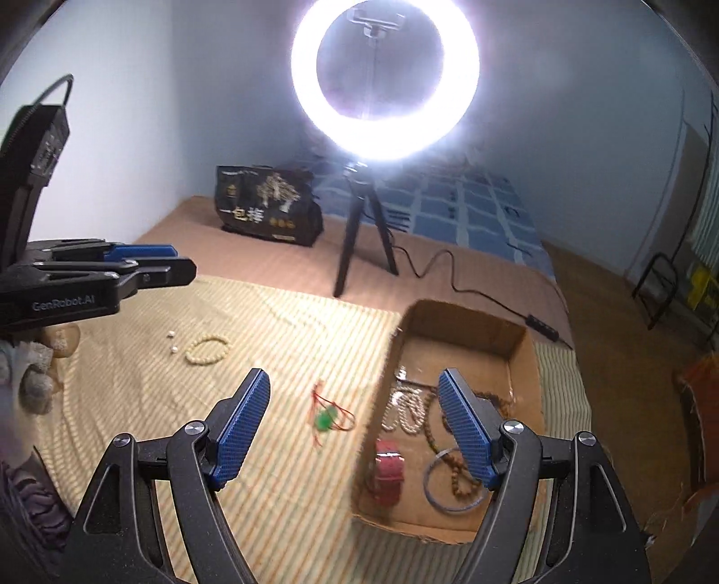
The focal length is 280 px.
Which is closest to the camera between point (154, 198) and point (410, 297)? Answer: The nearer one is point (410, 297).
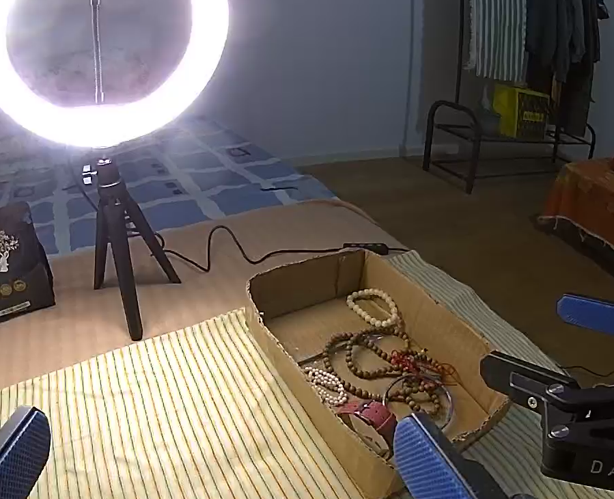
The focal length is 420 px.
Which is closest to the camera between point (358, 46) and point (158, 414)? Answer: The nearer one is point (158, 414).
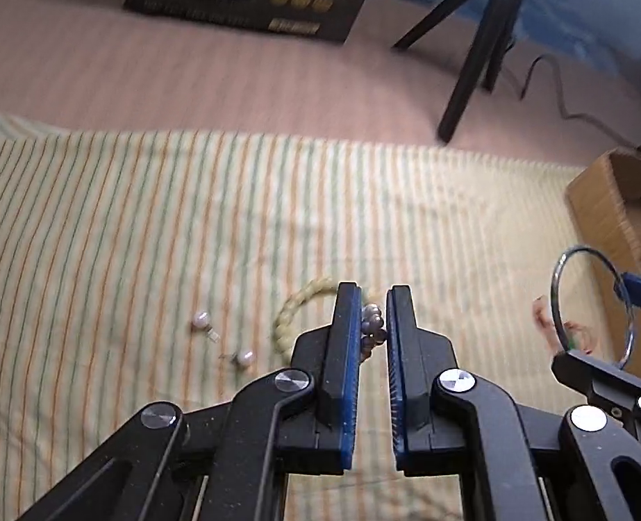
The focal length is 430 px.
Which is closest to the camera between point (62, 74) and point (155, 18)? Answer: The nearer one is point (62, 74).
